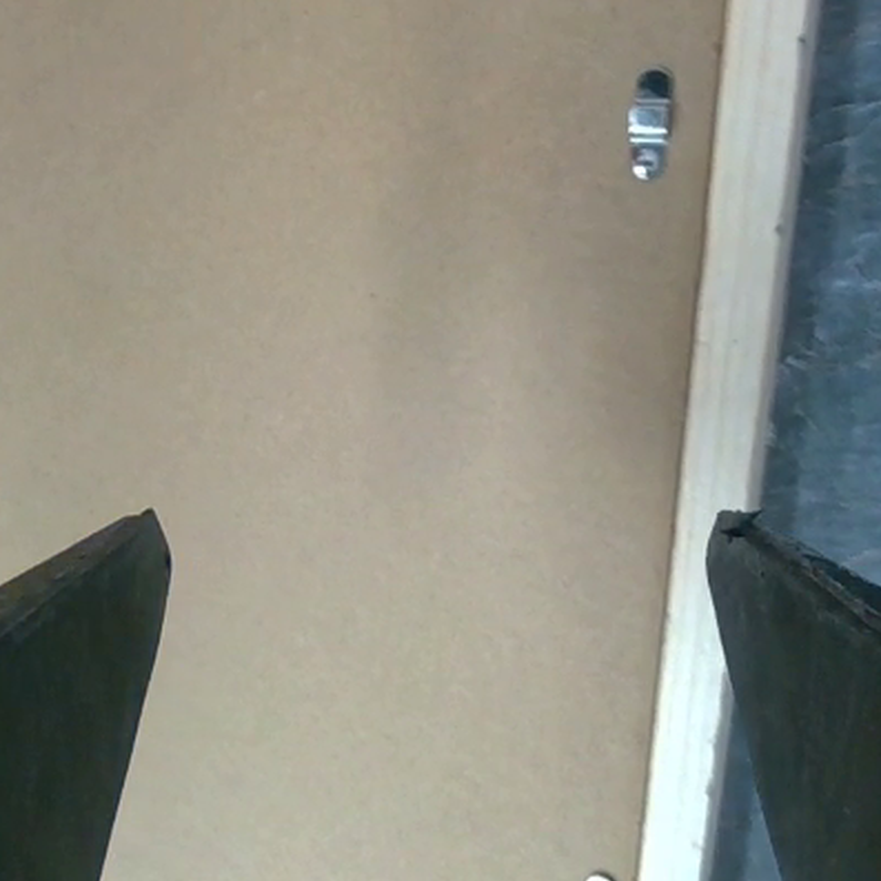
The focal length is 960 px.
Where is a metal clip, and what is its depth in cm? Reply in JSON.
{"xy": [649, 114], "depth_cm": 21.4}
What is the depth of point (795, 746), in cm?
11.4
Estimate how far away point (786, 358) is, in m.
0.21
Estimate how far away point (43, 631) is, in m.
0.10
